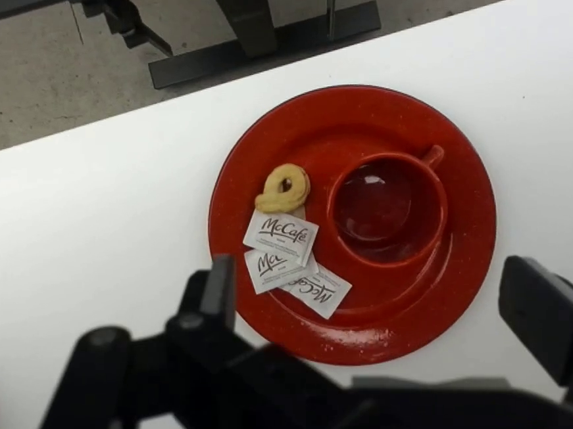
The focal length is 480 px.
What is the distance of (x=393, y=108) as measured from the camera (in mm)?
433

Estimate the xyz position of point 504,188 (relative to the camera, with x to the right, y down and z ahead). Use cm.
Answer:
(20.6, -2.5, 46.2)

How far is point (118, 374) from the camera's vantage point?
0.09m

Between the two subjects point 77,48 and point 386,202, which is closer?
point 386,202

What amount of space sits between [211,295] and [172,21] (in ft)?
4.94

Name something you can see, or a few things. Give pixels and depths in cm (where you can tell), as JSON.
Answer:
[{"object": "round red plate", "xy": [235, 202], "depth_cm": 45.7}, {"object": "pale ring-shaped cookie", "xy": [283, 187]}, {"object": "red cup", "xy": [387, 208], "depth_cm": 45.6}]

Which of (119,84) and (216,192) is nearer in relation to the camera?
(216,192)

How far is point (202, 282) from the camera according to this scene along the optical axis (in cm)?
13.7

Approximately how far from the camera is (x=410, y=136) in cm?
44.2

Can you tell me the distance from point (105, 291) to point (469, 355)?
1.223 ft

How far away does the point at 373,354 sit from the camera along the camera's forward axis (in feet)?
1.51

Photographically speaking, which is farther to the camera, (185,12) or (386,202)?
(185,12)

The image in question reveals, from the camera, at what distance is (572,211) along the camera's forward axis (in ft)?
1.52

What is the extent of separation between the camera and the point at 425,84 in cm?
45.3

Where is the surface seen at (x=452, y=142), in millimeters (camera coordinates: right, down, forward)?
(148, -64, 435)

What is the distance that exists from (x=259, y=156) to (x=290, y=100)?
5.8cm

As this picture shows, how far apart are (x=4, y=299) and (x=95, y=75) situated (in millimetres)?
1145

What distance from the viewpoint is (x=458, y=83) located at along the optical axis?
452 mm
